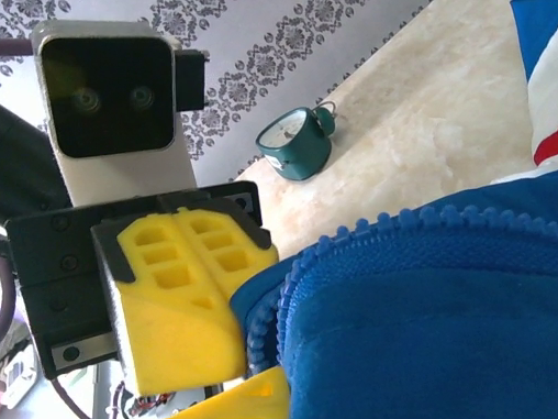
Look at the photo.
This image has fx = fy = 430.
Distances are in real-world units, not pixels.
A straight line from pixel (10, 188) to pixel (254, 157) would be 55.0 cm long.
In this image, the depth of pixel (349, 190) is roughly 47.5 cm.
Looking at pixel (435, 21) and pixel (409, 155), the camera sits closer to pixel (409, 155).
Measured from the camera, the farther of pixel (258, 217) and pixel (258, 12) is pixel (258, 12).
